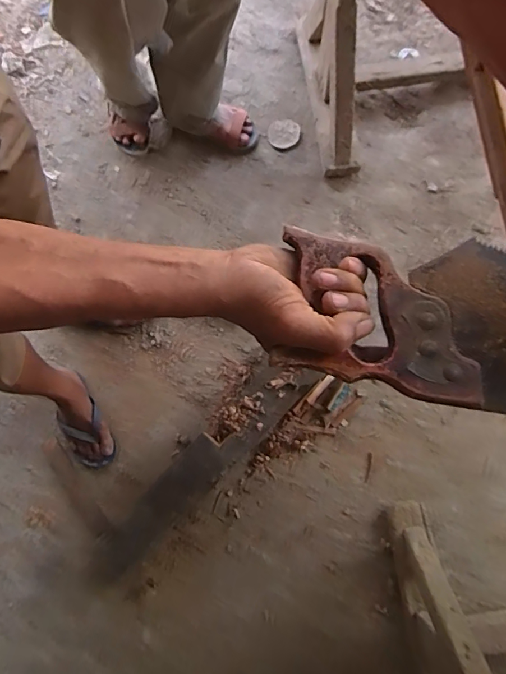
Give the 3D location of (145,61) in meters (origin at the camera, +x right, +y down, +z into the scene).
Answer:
(-0.281, -0.721, 1.178)

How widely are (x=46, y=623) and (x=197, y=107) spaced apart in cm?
126.4

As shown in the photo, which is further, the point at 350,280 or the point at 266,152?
the point at 266,152

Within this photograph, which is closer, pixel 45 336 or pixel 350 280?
pixel 350 280

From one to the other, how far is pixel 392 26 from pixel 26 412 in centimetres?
146.6

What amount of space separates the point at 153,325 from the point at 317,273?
88.9 cm

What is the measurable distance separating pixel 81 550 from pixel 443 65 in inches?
59.12

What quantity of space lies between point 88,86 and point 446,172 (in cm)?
103.0

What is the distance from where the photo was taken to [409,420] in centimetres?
110.0

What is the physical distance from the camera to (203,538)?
3.450 ft

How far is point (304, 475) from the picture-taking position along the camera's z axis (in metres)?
1.07

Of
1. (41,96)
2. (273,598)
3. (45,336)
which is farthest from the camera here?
(41,96)

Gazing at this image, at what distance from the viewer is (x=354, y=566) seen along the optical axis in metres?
1.03

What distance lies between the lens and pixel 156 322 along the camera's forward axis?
117.4 centimetres

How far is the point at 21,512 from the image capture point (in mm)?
1043

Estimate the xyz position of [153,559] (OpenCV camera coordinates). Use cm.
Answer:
(-22.9, 51.5, 104.2)

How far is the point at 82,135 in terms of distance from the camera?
1.25 meters

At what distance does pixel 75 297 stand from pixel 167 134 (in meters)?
1.06

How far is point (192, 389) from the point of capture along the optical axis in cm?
111.9

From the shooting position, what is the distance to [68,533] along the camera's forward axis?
1033mm

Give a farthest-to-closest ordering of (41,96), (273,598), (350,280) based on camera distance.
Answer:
(41,96) > (273,598) > (350,280)

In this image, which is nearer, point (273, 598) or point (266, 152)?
point (273, 598)

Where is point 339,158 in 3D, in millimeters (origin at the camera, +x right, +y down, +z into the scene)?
(220, -456, 1149)
